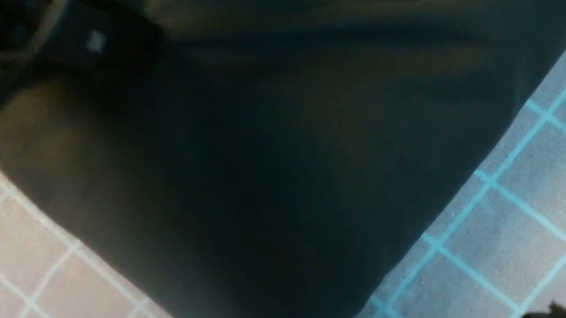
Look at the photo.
### From where this photo was taken, how far away is the point at [337, 113] (millimetres)?
Estimated at 296 mm.

### Tell me the distance between the camera and the point at [556, 66]. Measure in millimetres.
About 295 mm.

### Checking: how far is the point at [304, 96] from my camera right now (millimetres)?
Approximately 301 mm.

### What distance separates the point at [122, 146] from the camera (millimetres)?
About 312 mm from the camera.

### I'm wondering how far the point at [304, 96] is from the point at [556, 66]. Measure in millimetres.
It's about 118 mm.

### Between the point at [71, 309] and the point at [555, 103], which is nearer the lens?
The point at [555, 103] is in front.

### What's the camera's distance to the point at [170, 233] (millimetres)?
It's roughly 304 mm from the lens.

### Tell me how far it is between the point at [122, 146] and the point at [555, 103]. Measure in millimetres.
Looks like 204 mm.

